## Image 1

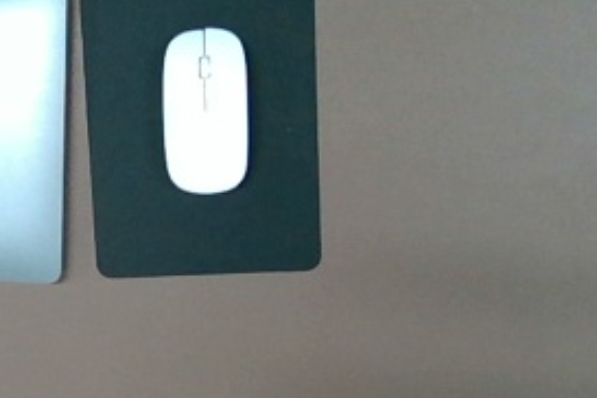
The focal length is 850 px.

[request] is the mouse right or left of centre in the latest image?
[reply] left
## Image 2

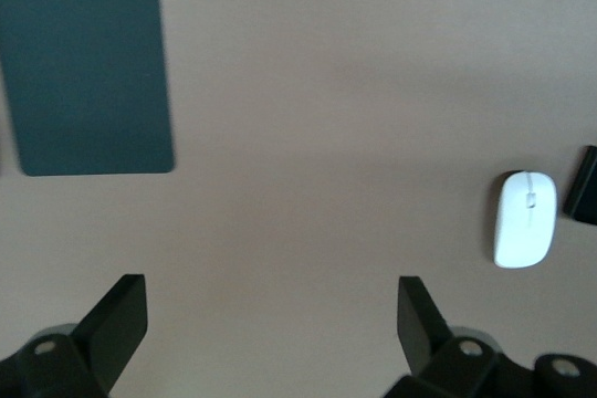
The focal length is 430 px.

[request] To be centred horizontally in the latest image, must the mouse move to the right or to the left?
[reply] left
